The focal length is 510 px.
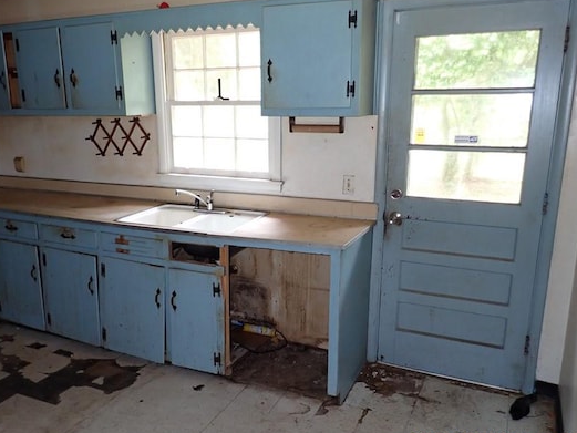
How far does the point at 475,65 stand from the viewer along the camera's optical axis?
8.83ft

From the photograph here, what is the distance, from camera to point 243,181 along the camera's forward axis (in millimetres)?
3364

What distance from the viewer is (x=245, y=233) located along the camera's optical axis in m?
2.78

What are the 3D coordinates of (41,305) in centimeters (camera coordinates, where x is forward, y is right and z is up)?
(347, -173, -62)

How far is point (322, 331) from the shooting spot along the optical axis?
3352mm

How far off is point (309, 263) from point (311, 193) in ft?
1.50

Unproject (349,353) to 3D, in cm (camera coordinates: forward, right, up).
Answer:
(285, 34, -77)

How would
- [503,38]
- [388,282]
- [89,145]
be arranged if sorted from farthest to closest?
[89,145] → [388,282] → [503,38]

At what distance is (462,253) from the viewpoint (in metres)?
2.88

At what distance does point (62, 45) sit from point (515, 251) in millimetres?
3156

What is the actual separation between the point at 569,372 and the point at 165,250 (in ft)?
7.16

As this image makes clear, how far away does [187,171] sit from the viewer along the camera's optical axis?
360cm

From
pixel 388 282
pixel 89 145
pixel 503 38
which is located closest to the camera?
pixel 503 38

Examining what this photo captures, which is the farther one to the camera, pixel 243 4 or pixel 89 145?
pixel 89 145

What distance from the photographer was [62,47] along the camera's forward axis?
3.46 m

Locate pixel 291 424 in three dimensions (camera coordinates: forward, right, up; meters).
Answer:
(2.59, 0.02, -1.07)

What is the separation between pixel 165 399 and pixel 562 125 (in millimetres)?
2516

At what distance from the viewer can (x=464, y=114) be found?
2.76m

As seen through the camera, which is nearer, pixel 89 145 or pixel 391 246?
pixel 391 246

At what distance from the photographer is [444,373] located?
303 cm

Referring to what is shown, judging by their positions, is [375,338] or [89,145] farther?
[89,145]

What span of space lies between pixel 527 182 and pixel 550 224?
0.81 ft

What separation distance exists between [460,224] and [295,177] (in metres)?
1.02
